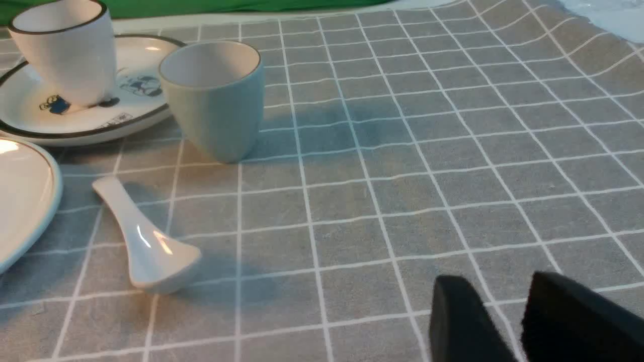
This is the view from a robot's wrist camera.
Checking the plain white ceramic spoon near <144, 242> against pixel <182, 343>, the one with less depth is pixel <182, 343>.
Measured in 3D, the distance from pixel <592, 181> to the plain white ceramic spoon near <144, 242> is 31.1 centimeters.
Of pixel <228, 267> and pixel <592, 181>, the camera is closer to pixel <228, 267>.
The distance separating pixel <153, 337> and pixel <121, 60> is roughly 32.8 centimeters.
